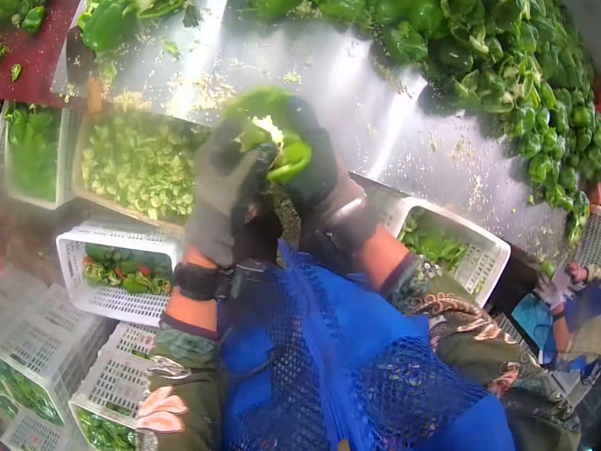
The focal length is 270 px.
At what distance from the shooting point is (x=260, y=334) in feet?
1.035

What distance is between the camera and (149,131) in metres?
0.671

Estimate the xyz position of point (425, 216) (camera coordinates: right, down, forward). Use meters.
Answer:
(0.403, -0.023, 0.808)

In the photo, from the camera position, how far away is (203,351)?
0.266 meters

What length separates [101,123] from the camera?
65.8 cm

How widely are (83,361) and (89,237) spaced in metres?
0.571

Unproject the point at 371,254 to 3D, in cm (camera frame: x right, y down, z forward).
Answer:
(8.2, 3.3, 30.3)

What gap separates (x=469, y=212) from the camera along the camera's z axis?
0.652 m

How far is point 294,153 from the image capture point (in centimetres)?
27.2

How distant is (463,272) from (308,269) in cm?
85.8

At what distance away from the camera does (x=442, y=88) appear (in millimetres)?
539

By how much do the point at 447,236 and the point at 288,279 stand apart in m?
0.730

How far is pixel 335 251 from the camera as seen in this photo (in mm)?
335

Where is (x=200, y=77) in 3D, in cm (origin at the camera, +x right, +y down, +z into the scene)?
(-18.6, -28.9, 44.7)

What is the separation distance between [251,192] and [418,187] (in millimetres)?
497

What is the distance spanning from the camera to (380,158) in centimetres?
56.9
